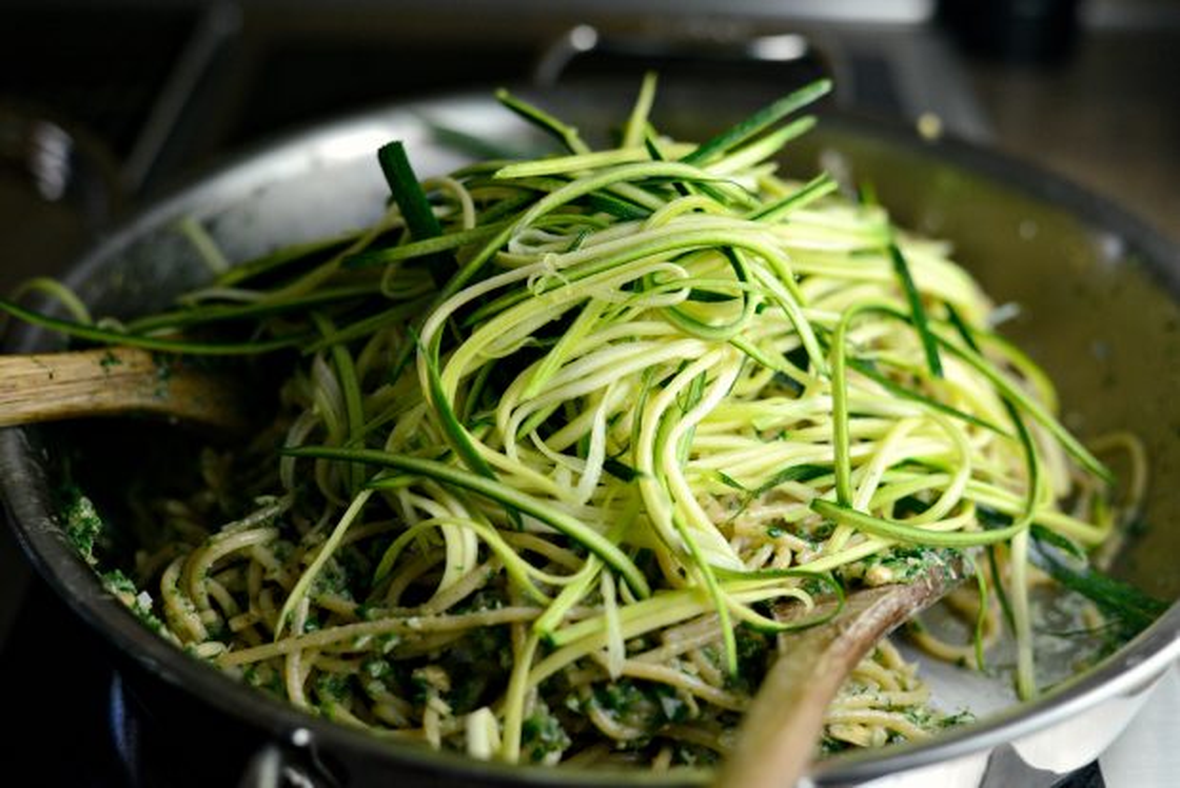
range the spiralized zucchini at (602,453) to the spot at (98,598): 0.113 m
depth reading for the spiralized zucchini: 0.440 m
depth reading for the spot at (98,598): 0.415 m
